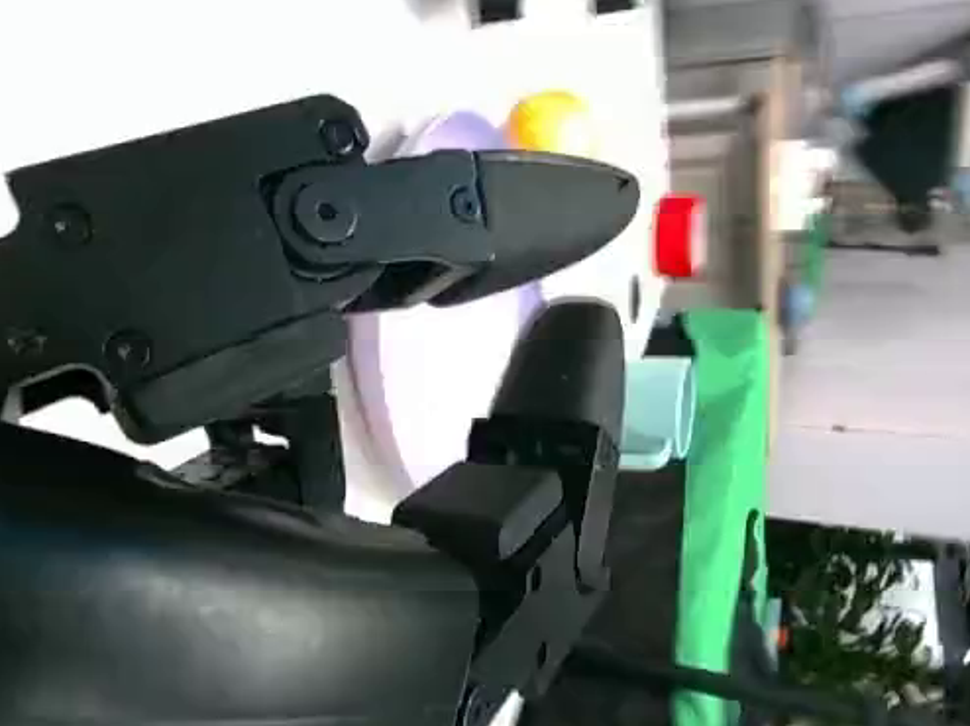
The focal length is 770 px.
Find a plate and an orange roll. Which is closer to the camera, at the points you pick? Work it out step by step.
Plate: at (421, 356), depth ≈ 37.9 cm
Orange roll: at (544, 122), depth ≈ 45.8 cm
Comparison: 37.9 < 45.8
Closer: plate
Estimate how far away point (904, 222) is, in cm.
241.3
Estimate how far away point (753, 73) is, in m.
1.818
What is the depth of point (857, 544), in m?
4.185
